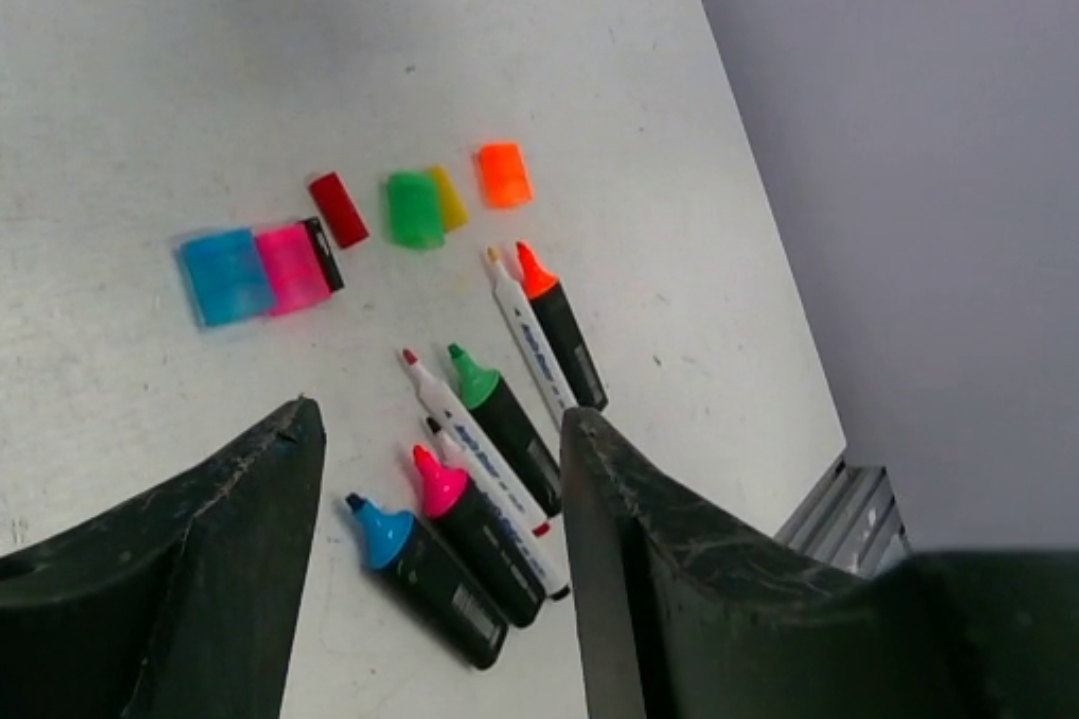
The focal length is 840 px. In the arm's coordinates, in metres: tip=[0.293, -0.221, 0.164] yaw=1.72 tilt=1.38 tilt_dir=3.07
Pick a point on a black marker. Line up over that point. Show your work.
Black marker: pixel (405, 554)
Spot straight below the gripper: (72, 519)
Error right in the image ≈ 0.119 m
Error up in the image ≈ 0.000 m
Image right, in the arm's axes = (cos(yaw), sin(yaw)) = (cos(1.72), sin(1.72)) = (-0.149, 0.989)
Image up, in the arm's axes = (-sin(yaw), cos(yaw)) = (-0.989, -0.149)
Move = error right · image right + error up · image up = 0.119 · (-0.149, 0.989) + 0.000 · (-0.989, -0.149) = (-0.018, 0.118) m
Goal = tip + move = (0.293, -0.221) + (-0.018, 0.118) = (0.275, -0.103) m
Length of the move = √((-0.018)² + 0.118²) = 0.119 m
Lined up before moving (within 0.02 m)? 0.119 ≥ 0.02, so no
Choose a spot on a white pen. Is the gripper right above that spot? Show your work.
White pen: pixel (547, 567)
Spot straight below the gripper: (72, 519)
Error right in the image ≈ 0.214 m
Error up in the image ≈ 0.004 m
Image right, in the arm's axes = (cos(yaw), sin(yaw)) = (cos(1.72), sin(1.72)) = (-0.149, 0.989)
Image up, in the arm's axes = (-sin(yaw), cos(yaw)) = (-0.989, -0.149)
Move = error right · image right + error up · image up = 0.214 · (-0.149, 0.989) + 0.004 · (-0.989, -0.149) = (-0.036, 0.211) m
Goal = tip + move = (0.293, -0.221) + (-0.036, 0.211) = (0.257, -0.010) m
Length of the move = √((-0.036)² + 0.211²) = 0.214 m
Lined up (within 0.02 m)? 0.214 ≥ 0.02, so no
